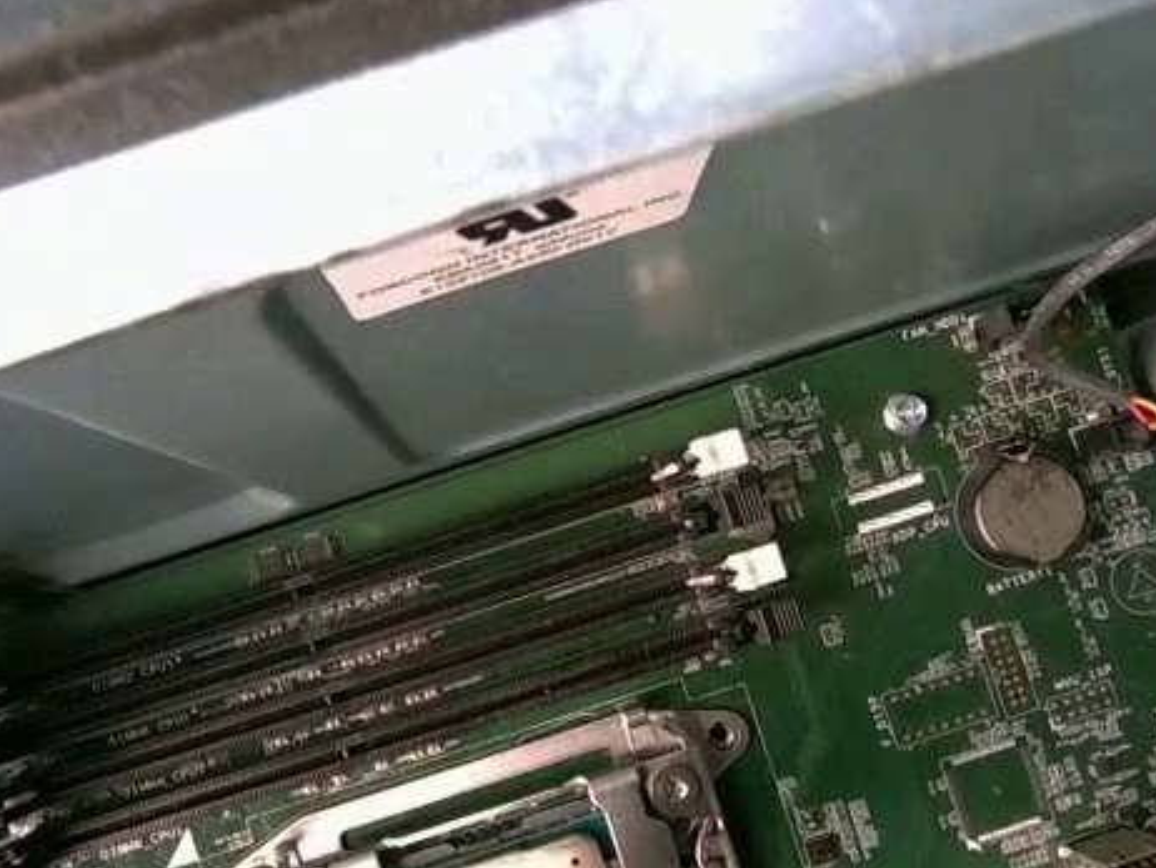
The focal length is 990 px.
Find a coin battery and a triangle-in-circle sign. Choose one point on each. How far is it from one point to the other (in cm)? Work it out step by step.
Coin battery: pixel (1012, 504), depth: about 18.0 cm
Triangle-in-circle sign: pixel (1147, 584), depth: about 18.5 cm
Offset across the image: about 3.2 cm
Depth offset = 18.5 - 18.0 = 0.5 cm
Total distance = sqrt(offset across the image^2 + depth offset^2) = sqrt(3.2^2 + 0.5^2) = 3.2 cm
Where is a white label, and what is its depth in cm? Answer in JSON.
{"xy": [514, 231], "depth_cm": 7.7}
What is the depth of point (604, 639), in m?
0.184
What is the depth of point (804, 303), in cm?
14.8
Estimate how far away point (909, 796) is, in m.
0.184
